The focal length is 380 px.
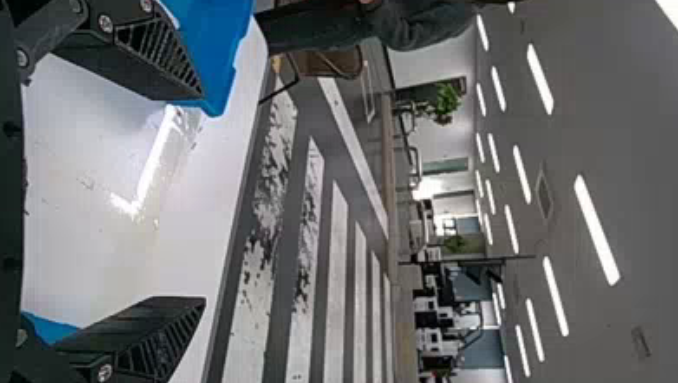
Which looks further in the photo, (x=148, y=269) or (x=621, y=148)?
(x=621, y=148)

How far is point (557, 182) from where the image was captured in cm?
532.9

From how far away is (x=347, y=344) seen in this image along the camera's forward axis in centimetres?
382.8

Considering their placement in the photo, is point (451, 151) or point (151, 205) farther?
point (451, 151)

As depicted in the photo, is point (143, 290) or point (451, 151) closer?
point (143, 290)

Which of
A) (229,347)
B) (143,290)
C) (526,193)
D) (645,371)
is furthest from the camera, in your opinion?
(526,193)

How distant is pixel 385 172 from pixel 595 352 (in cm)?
463.9

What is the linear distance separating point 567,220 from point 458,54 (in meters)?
5.846

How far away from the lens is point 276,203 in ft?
8.685

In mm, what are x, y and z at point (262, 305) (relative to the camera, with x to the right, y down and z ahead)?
(-462, 694, 2267)

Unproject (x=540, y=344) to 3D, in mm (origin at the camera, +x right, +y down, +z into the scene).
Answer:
(3921, 2981, 7252)

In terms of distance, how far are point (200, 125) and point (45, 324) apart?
0.397m

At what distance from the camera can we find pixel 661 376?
3.195m

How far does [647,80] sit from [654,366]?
247.3 centimetres

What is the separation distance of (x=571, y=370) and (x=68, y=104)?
693.5 cm

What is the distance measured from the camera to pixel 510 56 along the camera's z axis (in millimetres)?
7008

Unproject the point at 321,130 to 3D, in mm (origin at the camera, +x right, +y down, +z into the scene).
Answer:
(-183, -640, 3987)

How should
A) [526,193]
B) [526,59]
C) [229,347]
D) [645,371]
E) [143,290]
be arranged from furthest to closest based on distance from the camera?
[526,193]
[526,59]
[645,371]
[229,347]
[143,290]

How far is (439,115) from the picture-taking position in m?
9.763

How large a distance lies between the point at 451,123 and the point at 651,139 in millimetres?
6908

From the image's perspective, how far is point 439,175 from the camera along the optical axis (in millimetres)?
9952

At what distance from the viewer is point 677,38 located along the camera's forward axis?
8.509 feet

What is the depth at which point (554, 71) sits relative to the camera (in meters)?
4.958
